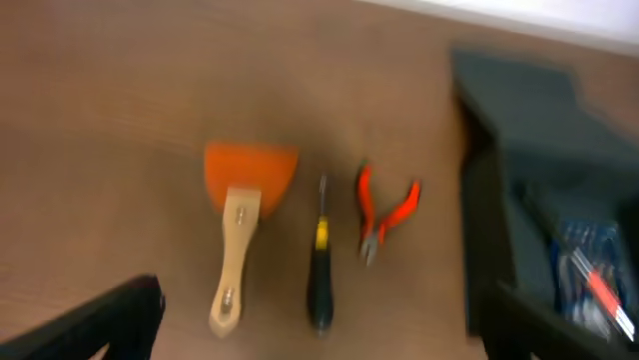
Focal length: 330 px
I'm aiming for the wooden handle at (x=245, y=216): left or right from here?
Left
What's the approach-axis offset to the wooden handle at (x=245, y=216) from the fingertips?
20.1 centimeters
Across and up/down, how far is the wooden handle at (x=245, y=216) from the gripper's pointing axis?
7.6 centimeters to the left, then 10.0 centimeters down
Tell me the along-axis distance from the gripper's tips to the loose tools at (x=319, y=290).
15.0 centimeters
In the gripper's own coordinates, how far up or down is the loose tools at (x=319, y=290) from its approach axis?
14.7 centimeters down
